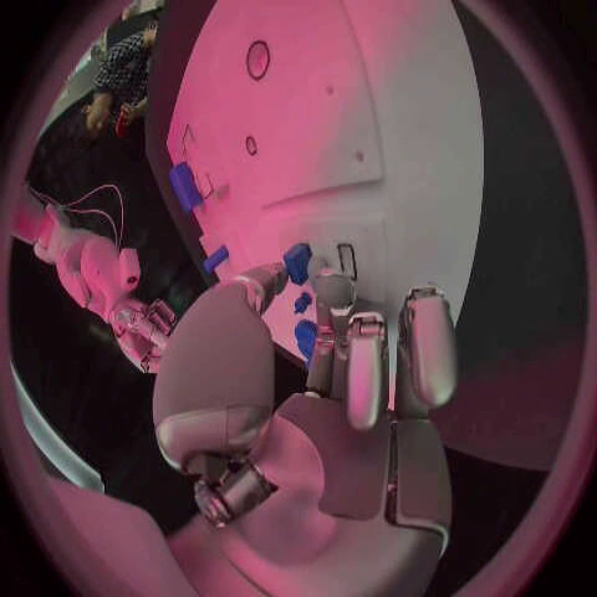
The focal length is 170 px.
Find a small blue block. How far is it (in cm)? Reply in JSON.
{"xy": [297, 263], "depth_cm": 12.4}
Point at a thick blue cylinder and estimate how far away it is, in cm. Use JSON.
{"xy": [184, 187], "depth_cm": 18.8}
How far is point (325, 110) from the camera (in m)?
0.07
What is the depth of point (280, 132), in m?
0.09
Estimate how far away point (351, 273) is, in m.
0.12
